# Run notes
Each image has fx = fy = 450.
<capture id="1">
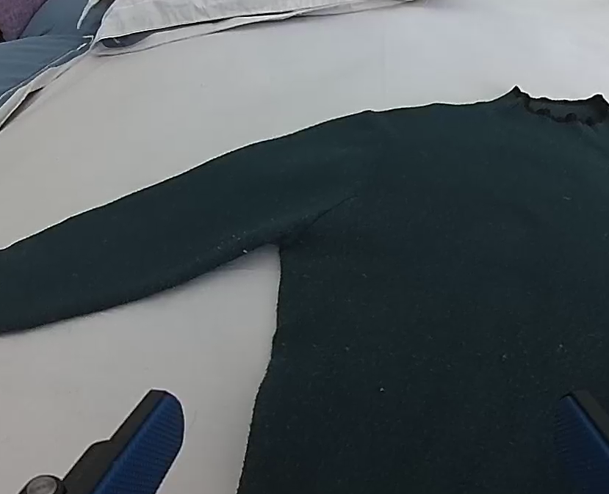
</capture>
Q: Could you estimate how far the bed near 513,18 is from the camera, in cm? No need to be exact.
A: Around 62 cm.
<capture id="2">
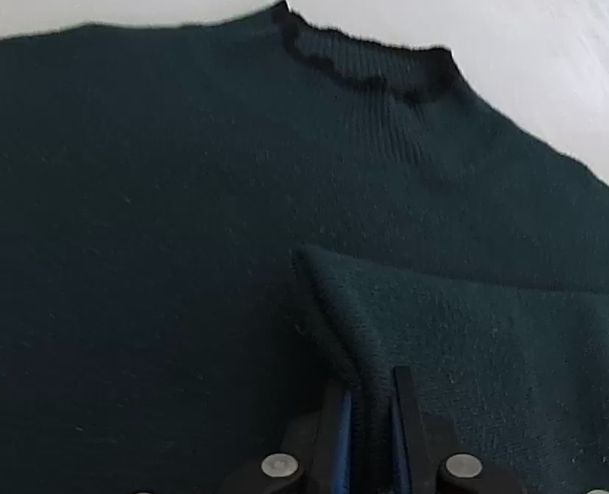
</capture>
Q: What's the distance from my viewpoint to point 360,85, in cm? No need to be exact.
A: Around 21 cm.
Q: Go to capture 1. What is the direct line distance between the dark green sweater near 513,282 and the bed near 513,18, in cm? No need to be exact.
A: Around 58 cm.
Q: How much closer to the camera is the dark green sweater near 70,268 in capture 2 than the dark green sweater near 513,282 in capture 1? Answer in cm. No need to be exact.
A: 14 cm.
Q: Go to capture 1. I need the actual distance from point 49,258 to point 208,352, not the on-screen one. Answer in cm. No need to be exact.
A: Around 19 cm.
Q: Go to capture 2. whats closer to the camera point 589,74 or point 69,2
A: Point 69,2.
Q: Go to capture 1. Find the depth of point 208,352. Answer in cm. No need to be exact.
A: Around 27 cm.
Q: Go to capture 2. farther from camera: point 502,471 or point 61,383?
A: Point 61,383.
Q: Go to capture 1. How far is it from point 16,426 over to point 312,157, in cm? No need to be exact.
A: Around 31 cm.
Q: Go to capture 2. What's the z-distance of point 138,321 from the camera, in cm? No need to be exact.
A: Around 13 cm.
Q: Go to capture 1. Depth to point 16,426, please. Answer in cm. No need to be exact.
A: Around 24 cm.
